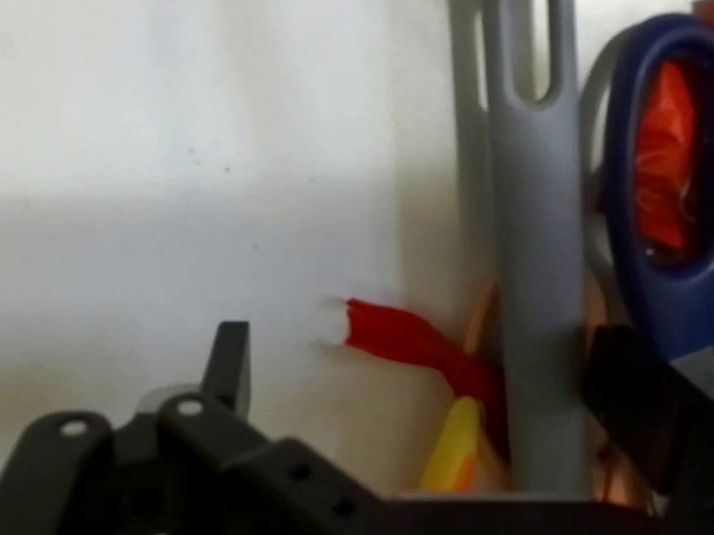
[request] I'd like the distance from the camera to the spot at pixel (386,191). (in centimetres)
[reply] 17.0 cm
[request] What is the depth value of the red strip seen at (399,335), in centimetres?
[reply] 17.5 cm
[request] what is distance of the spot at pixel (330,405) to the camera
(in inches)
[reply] 7.2 in
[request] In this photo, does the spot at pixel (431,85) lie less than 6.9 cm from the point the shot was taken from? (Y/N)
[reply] N
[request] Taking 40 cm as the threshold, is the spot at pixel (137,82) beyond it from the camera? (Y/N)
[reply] N
